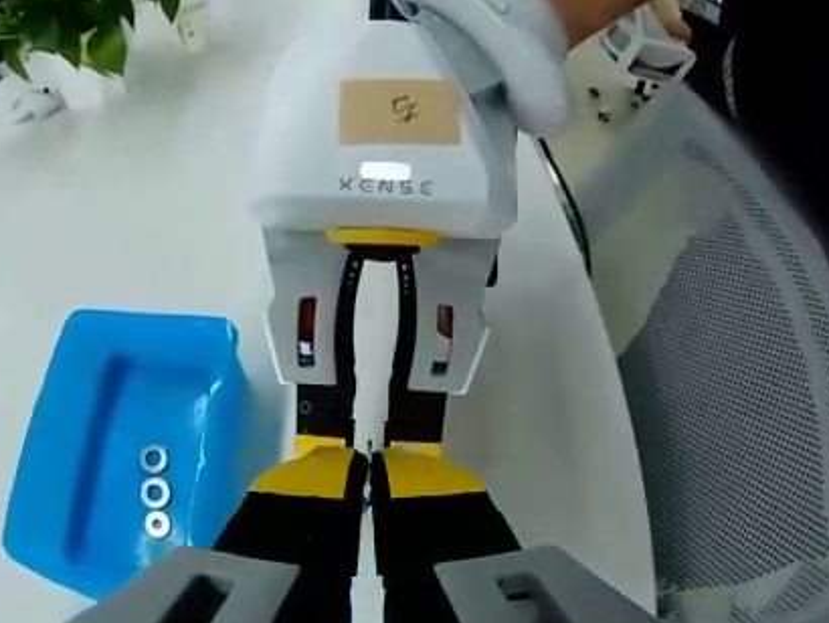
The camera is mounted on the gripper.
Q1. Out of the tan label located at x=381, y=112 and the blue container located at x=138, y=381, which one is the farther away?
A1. The blue container, by depth.

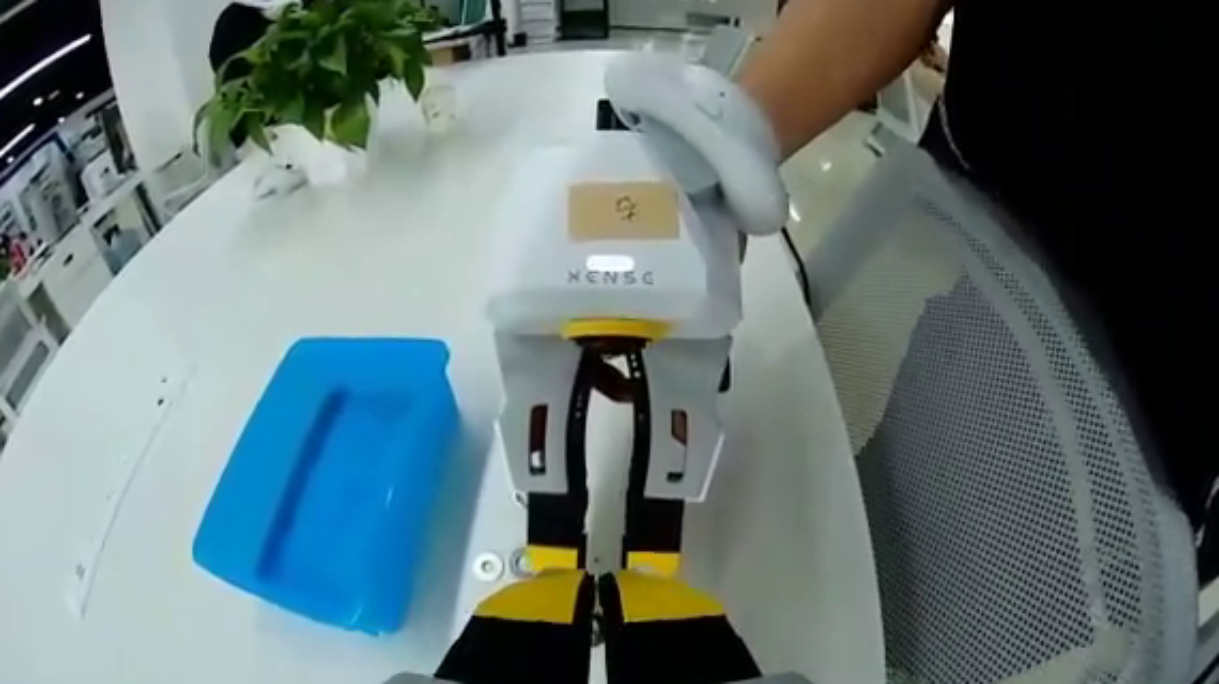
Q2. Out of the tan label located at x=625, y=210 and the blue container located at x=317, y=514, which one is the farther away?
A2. The blue container, by depth.

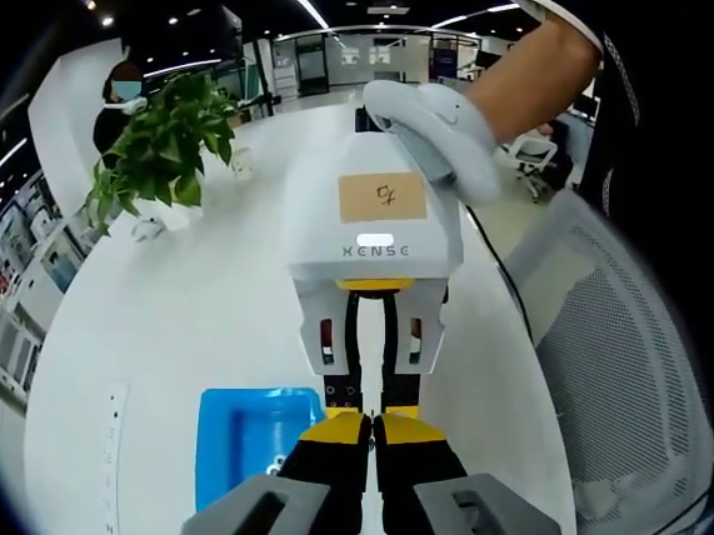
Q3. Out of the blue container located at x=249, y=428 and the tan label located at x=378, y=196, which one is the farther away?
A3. The blue container, by depth.

